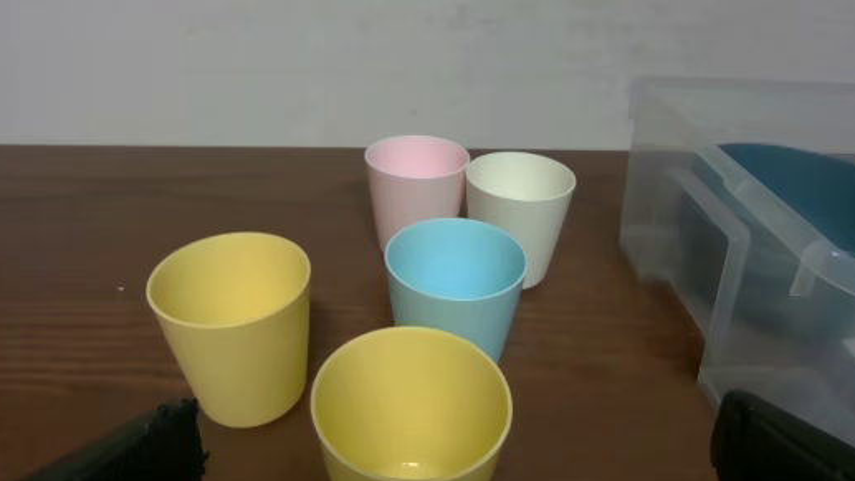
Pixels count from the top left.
1. Turn the picture a quarter turn clockwise: would the yellow cup near (229, 290) be above or below the blue cup near (455, 261)?
above
2. If the photo were rotated 360 degrees, which side would the container near (834, 323) end up on, left or right?
right
3. Which way, left or right in the camera view, would the blue cup near (455, 261) need to slide to close the horizontal gap with the yellow cup near (229, 290)?
left
4. If the camera turned toward the container near (834, 323) and badly overshot, from which edge of the view would the container near (834, 323) leave, left or right?
left
